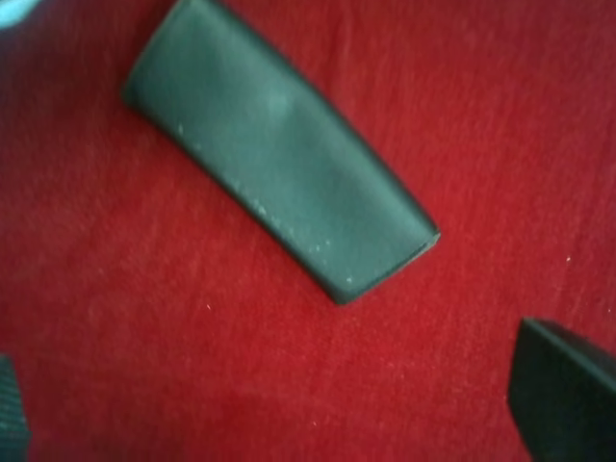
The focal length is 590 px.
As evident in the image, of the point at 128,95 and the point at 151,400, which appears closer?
the point at 128,95

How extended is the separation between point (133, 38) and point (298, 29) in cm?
8.9

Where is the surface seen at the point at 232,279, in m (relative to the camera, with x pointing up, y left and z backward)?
(-0.020, 0.046, -0.332)

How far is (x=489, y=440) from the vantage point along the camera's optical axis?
36.6 cm

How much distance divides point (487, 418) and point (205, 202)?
8.44 inches

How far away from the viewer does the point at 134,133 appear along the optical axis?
0.32 meters

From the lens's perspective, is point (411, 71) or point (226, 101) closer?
point (226, 101)

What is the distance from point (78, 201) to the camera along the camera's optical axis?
317mm

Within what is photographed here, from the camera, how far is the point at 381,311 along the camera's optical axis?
1.141 ft

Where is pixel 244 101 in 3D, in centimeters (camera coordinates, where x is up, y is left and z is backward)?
(7.1, 3.4, -29.4)

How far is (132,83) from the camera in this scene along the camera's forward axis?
294 mm

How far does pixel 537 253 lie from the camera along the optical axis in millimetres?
359

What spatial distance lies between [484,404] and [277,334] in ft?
0.45

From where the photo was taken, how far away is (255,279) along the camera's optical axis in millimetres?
335

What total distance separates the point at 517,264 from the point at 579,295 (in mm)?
46

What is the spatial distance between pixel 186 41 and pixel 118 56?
50 millimetres

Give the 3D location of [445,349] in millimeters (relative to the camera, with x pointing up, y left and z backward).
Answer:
(-64, -79, -356)

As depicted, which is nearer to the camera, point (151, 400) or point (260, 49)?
point (260, 49)

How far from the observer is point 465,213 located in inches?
13.78

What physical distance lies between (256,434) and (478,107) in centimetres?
22.9

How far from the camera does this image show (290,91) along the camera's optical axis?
295 millimetres
